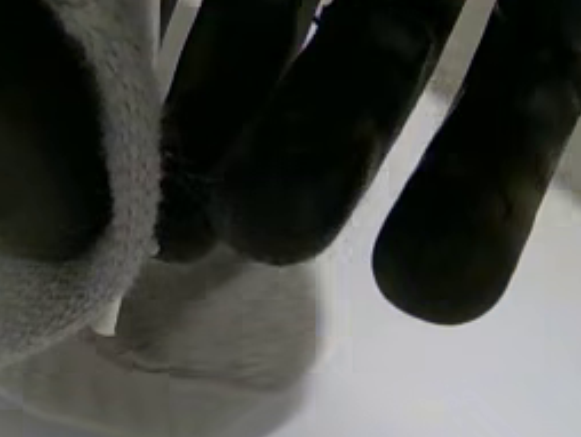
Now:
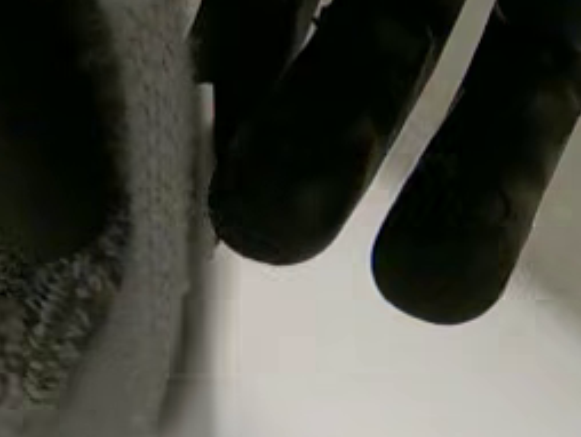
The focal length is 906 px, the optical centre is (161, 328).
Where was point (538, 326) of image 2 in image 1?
out of view
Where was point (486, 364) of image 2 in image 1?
out of view
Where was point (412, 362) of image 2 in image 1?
out of view
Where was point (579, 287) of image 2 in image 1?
out of view
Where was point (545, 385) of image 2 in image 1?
out of view
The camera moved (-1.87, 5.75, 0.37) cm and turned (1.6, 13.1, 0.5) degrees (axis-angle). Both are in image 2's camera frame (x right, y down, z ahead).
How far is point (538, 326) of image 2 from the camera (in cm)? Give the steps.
Match in image 1: out of view, so can't triangulate
Depth by eye ≈ 57.5 cm
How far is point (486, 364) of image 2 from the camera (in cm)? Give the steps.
Match in image 1: out of view, so can't triangulate
Depth by eye ≈ 50.5 cm
